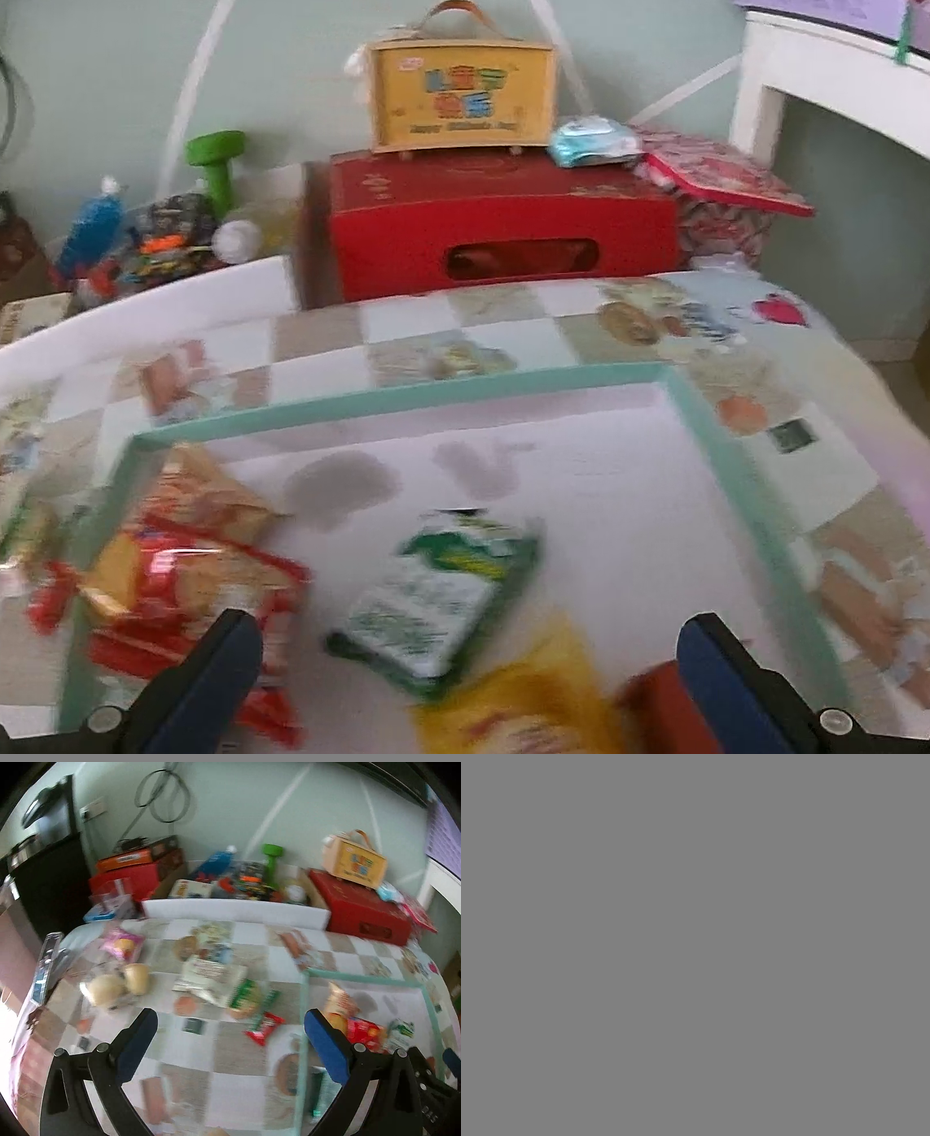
distance camera the red carton at (x=490, y=233)
[inches] Round it. Leave out the unit.
17

distance camera the yellow handled box at (x=461, y=89)
[inches] Round it. Leave out the unit.
19

distance camera the surface at (x=274, y=330)
[inches] Round it. Leave out the unit.
13

